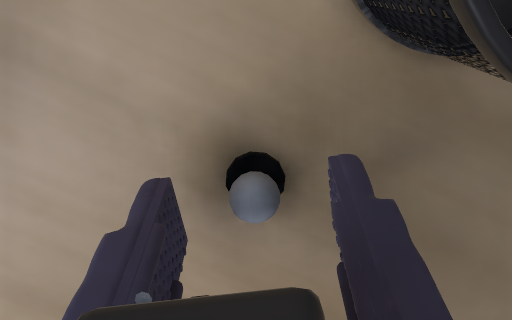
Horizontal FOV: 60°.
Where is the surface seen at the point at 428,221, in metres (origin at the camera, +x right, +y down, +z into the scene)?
(0.071, 0.025, 0.184)

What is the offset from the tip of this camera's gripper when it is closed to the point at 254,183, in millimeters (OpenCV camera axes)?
(0, -6, -3)

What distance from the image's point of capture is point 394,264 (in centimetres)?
9.9

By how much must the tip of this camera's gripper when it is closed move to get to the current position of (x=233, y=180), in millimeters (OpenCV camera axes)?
(-8, -6, 18)

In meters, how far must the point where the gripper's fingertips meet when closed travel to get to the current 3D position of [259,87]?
0.042

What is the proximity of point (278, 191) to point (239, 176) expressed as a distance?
2.1cm

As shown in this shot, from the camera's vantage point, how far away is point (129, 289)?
10.6 cm

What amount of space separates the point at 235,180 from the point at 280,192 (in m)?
0.023

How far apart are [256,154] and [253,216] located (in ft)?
0.090

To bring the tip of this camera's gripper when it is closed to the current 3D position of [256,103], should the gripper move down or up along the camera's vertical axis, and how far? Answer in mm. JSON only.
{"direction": "up", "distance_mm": 35}

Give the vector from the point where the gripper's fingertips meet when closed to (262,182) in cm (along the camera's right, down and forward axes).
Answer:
(0.3, -0.6, -0.2)

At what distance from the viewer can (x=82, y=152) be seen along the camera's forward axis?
0.176 m

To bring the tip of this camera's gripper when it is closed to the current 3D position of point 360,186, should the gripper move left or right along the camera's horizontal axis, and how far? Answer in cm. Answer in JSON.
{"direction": "right", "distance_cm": 3.1}

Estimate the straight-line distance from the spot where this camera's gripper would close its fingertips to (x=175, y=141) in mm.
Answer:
41

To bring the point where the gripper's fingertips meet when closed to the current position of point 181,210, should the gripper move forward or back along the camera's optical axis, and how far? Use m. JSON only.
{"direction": "forward", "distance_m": 0.027}

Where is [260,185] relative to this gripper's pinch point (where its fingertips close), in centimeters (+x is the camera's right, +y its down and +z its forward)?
(0.2, -0.5, -0.3)

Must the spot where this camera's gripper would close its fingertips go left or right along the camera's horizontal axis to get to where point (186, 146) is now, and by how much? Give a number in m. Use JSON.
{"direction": "left", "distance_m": 0.026}

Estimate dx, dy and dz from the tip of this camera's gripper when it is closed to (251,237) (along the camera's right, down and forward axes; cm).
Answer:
(-0.1, 1.9, 3.1)

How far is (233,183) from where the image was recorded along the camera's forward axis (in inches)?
6.31

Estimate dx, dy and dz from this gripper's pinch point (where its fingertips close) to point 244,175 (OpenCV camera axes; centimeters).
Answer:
(-0.3, -0.9, 0.2)
